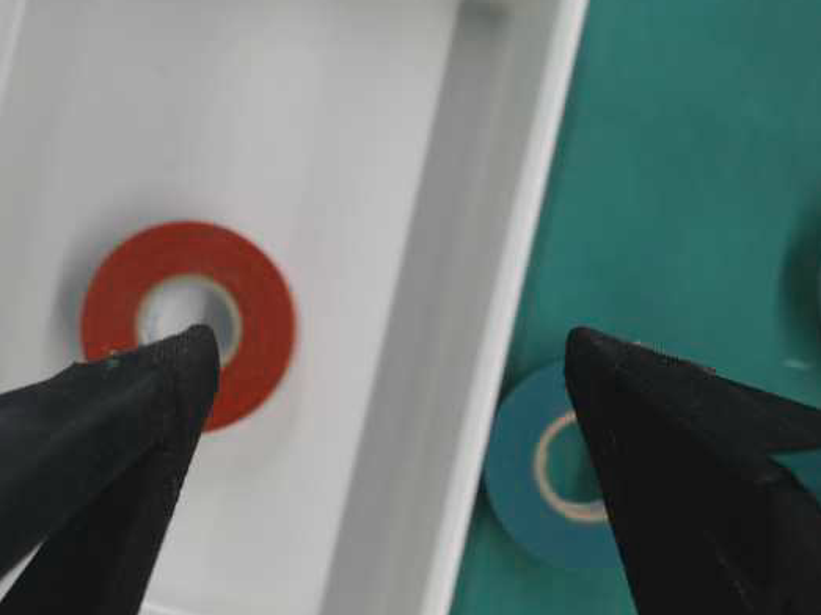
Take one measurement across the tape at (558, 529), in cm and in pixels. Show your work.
Actual size ~ 6.2 cm
Edge pixels: (513, 389), (565, 567)
Apparent size = sqrt((565 - 513)**2 + (567 - 389)**2) = 185 px
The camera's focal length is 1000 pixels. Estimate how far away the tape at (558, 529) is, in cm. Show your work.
Distance = focal length * actual size / apparent size = 1000 * 6.2 / 185 = 33.5 cm
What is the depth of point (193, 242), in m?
0.34
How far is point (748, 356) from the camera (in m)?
0.35
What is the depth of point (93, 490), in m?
0.12
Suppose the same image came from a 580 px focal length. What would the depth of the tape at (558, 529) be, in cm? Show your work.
Distance = focal length * actual size / apparent size = 580 * 6.2 / 185 = 19.4 cm
